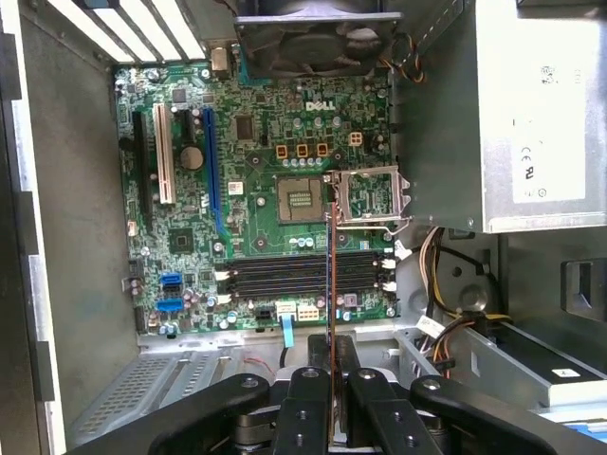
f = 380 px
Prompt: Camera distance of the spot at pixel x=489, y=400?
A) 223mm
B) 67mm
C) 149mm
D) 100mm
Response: D

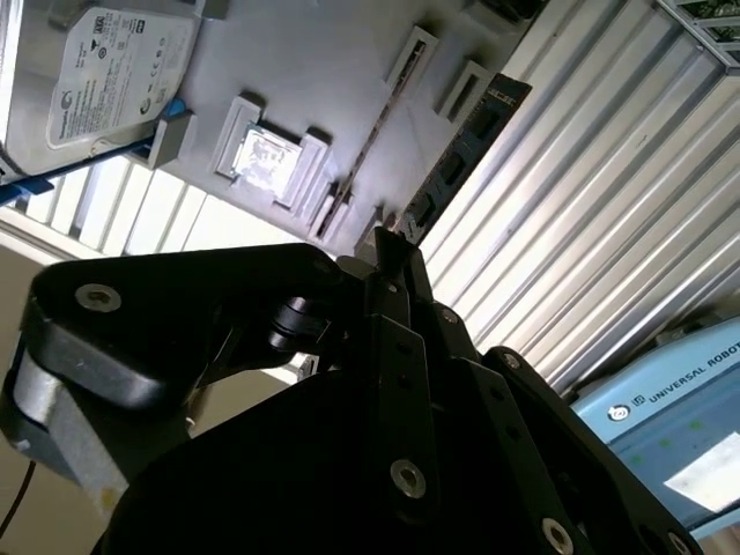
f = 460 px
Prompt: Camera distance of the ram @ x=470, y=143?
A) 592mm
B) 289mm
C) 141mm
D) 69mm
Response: C

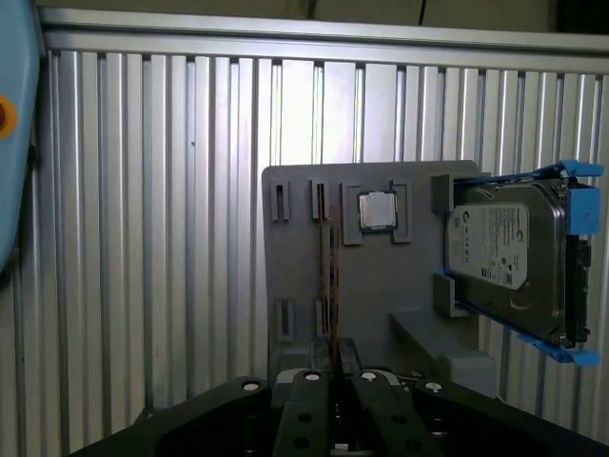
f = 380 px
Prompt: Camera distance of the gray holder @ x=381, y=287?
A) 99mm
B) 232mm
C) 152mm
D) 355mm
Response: D

